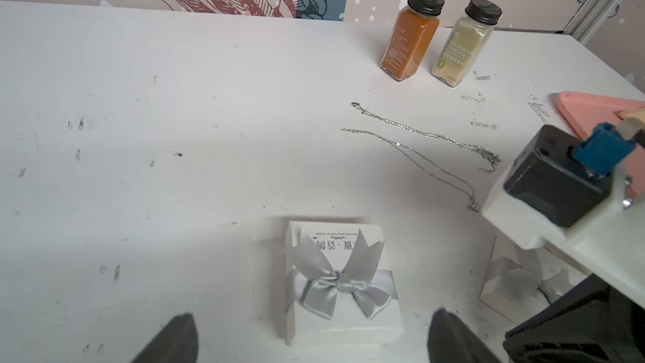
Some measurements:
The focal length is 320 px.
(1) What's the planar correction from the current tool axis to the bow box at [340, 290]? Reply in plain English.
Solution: The gripper should go 0.8 inches to the right and 3.5 inches down.
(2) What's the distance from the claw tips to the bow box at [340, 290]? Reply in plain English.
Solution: Estimated at 4.9 inches.
